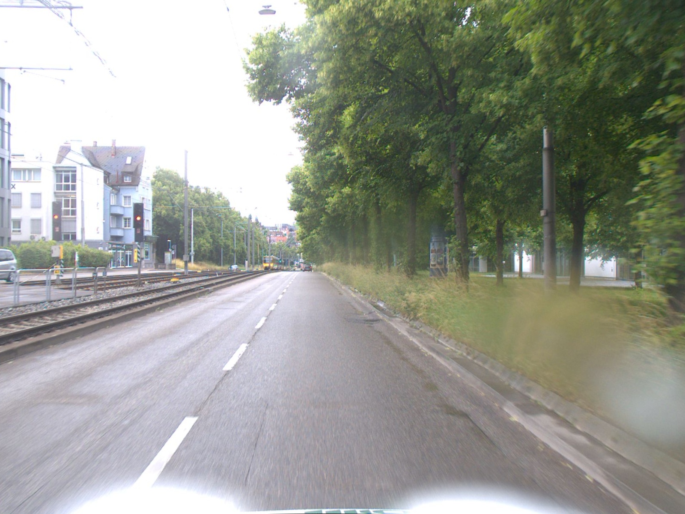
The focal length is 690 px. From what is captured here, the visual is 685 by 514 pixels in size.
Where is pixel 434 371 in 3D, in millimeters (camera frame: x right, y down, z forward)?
(1325, 1573, 10023)

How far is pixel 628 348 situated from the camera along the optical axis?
20.1 feet

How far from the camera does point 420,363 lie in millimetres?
10913

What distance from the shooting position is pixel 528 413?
270 inches

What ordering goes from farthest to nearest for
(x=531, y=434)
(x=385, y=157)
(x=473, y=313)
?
(x=385, y=157) → (x=473, y=313) → (x=531, y=434)

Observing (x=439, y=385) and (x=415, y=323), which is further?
(x=415, y=323)

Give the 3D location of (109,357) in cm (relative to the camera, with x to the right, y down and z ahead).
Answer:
(-364, 148, 1069)

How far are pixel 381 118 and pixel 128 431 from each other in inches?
489

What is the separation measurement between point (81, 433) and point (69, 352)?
5.42 m

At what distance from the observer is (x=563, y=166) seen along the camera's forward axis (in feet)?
77.3

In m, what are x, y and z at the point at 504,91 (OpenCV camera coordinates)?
(3.31, -3.22, 14.19)

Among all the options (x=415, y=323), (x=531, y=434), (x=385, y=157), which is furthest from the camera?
(x=385, y=157)

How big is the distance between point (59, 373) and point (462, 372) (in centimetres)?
539

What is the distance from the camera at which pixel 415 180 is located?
25668 mm

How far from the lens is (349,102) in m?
18.2

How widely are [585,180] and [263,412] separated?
2107 cm

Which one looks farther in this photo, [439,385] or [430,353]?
[430,353]

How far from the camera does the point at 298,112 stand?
63.9 feet

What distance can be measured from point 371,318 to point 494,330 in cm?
959

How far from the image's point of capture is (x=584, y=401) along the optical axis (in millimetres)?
6386

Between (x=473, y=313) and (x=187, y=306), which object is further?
(x=187, y=306)

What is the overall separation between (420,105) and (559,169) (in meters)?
8.49

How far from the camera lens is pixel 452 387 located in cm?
876
